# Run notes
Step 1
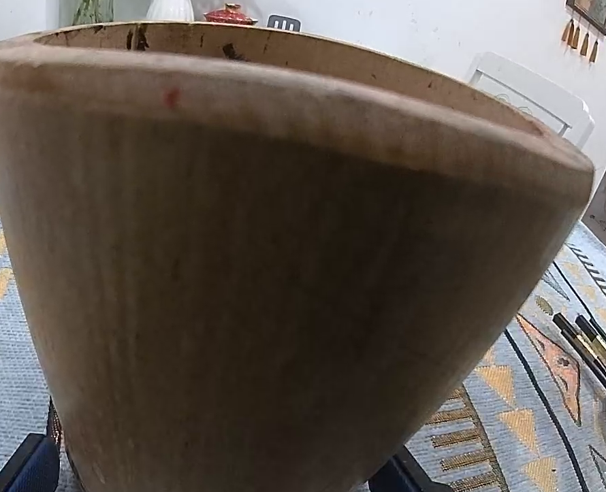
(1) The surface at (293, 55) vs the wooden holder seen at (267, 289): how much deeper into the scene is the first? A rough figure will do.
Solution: ~6 centimeters
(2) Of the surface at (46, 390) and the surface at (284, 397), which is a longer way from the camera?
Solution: The surface at (46, 390)
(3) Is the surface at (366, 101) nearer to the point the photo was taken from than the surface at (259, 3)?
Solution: Yes
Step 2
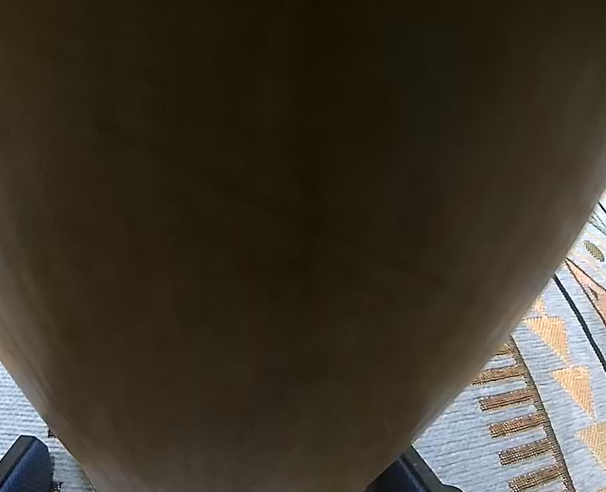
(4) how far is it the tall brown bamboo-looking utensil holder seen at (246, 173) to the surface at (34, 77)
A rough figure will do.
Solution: ~2 centimeters
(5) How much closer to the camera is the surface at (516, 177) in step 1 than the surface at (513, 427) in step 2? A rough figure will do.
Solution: 11 centimeters
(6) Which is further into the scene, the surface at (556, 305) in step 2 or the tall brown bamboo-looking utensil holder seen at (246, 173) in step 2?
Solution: The surface at (556, 305) in step 2
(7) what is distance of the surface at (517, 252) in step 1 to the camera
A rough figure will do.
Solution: ~4 centimeters
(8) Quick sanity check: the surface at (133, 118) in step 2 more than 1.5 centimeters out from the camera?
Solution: Yes
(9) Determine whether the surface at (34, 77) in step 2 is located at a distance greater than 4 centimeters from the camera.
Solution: No
